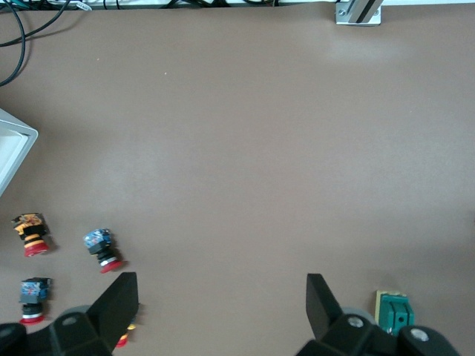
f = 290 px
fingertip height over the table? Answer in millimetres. about 369mm
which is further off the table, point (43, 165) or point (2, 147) point (2, 147)
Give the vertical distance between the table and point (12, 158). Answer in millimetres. about 21mm
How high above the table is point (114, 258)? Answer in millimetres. about 20mm
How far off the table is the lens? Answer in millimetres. about 534mm
